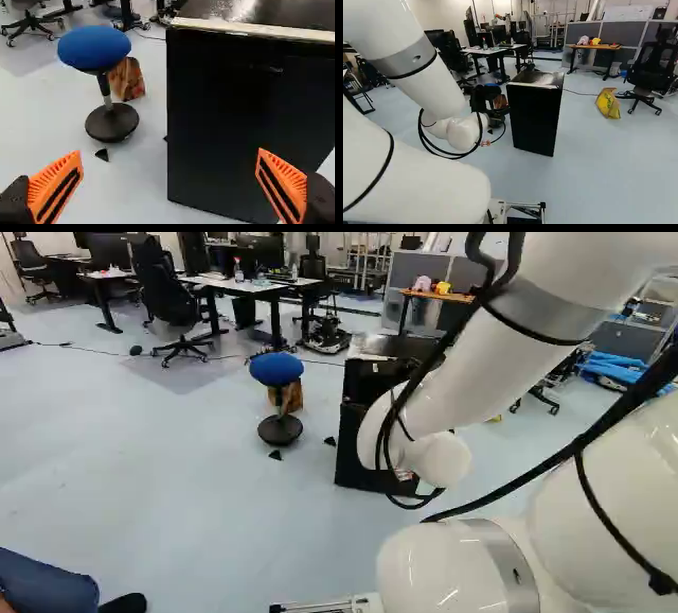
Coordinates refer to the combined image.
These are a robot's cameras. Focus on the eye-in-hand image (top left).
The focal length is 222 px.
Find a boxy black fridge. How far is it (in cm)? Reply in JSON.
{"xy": [261, 117], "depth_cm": 57.7}
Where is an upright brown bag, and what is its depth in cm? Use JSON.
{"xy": [130, 80], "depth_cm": 144.9}
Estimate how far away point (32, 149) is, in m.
1.246
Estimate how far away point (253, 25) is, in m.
0.508
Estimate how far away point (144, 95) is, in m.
1.619
